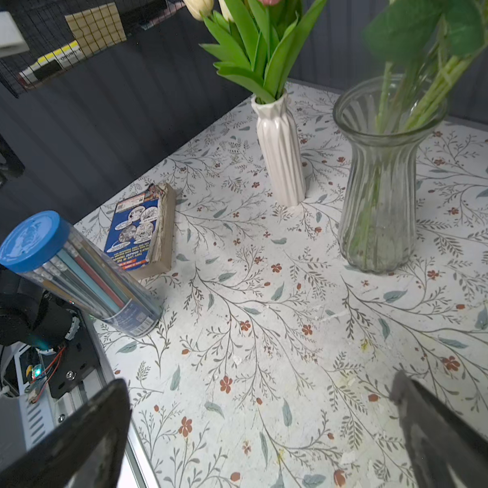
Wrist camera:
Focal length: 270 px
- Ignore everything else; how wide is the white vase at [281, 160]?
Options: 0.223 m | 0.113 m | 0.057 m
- 0.057 m
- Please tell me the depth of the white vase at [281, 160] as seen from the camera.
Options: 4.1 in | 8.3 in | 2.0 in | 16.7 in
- 16.7 in
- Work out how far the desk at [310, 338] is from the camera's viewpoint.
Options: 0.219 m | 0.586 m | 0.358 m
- 0.358 m
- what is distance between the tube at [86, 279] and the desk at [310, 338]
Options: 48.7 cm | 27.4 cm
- 27.4 cm
